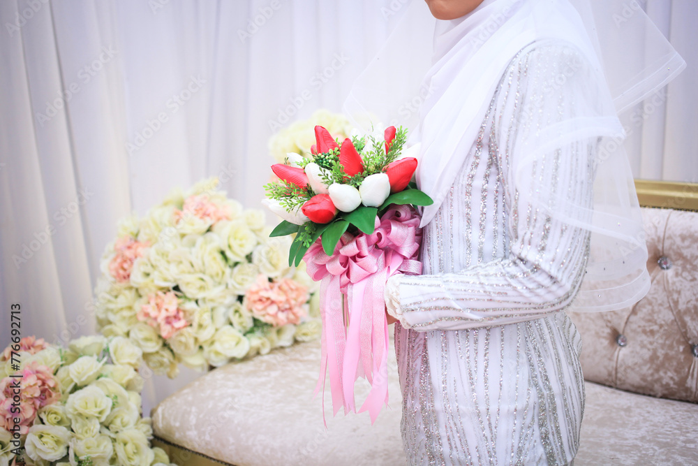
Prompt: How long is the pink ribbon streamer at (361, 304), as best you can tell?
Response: 0.25 metres.

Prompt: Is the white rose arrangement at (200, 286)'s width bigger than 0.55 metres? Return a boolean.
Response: False

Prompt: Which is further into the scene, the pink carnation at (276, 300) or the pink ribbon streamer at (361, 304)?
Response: The pink carnation.

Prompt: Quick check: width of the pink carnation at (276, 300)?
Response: 0.09 metres.

